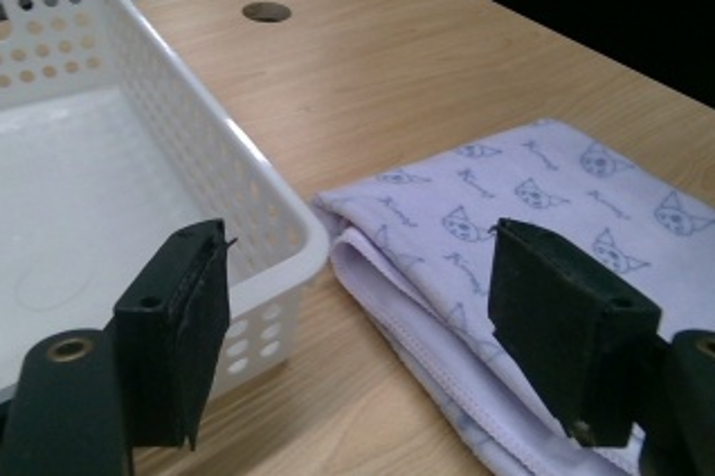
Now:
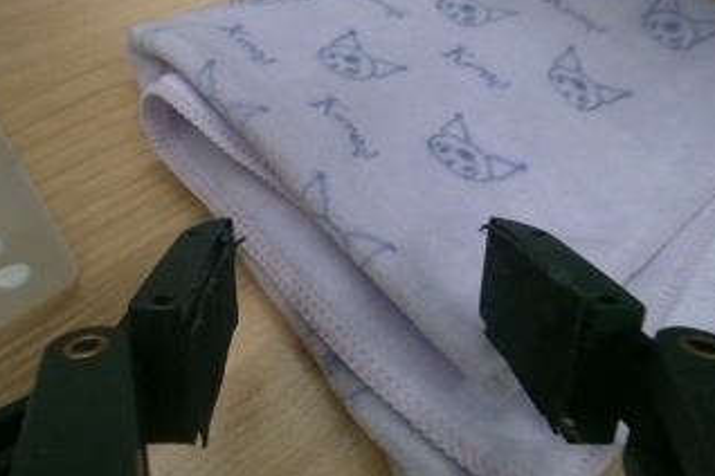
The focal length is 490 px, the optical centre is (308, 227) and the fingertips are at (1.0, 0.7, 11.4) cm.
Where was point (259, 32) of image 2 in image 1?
[403, 204]
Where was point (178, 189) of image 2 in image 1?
[346, 301]
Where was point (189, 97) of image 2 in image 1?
[368, 246]
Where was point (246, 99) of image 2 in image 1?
[409, 252]
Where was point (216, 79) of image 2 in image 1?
[389, 238]
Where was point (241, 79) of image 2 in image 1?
[402, 238]
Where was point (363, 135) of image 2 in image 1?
[478, 280]
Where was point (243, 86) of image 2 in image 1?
[405, 243]
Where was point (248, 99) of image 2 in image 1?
[410, 253]
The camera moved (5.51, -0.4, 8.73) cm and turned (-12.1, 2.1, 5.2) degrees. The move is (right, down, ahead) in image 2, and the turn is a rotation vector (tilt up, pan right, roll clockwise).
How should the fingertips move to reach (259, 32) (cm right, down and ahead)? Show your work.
Match in image 1: (403, 204)
Lens distortion: small
Without the rotation = (403, 204) rotated by (12.1, -2.1, -5.2) degrees = (380, 90)
Shift in x = 380 - 259 = 121 px
Pixels from centre = 380 - 308 = 72 px
Depth = (focal length * move right - pixels from centre * move ahead) / shift = (490 * 5.51 - 72 * 8.73) / 121 = (2699.9 - 628.56) / 121 = 2071.34 / 121 = 17.1 cm
Right of the camera = (x - centre x) * depth / focal length = (259 - 308) * 17.1 / 490 = -1.7 cm
Down from the camera = (y - centre y) * depth / focal length = (32 - 227) * 17.1 / 490 = -6.8 cm
From the fingertips = (right, down, depth) - fingertips = (-1.7, -6.8, 17.1) - (1.0, 0.7, 11.4) = (-2.7, -7.5, 5.7) cm
If I closed now, would that point be between the fingertips? no
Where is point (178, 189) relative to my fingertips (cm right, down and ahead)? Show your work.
Match in image 1: (346, 301)
Lens distortion: small
Without the rotation = (346, 301) rotated by (12.1, -2.1, -5.2) degrees = (329, 194)
Shift in x = 329 - 178 = 151 px
Pixels from centre = 329 - 308 = 21 px
Depth = (focal length * move right - pixels from centre * move ahead) / shift = (490 * 5.51 - 21 * 8.73) / 151 = (2699.9 - 183.33) / 151 = 2516.57 / 151 = 16.7 cm
Right of the camera = (x - centre x) * depth / focal length = (178 - 308) * 16.7 / 490 = -4.4 cm
Down from the camera = (y - centre y) * depth / focal length = (189 - 227) * 16.7 / 490 = -1.3 cm
From the fingertips = (right, down, depth) - fingertips = (-4.4, -1.3, 16.7) - (1.0, 0.7, 11.4) = (-5.4, -2.0, 5.3) cm
If I closed now, would that point be between the fingertips? no
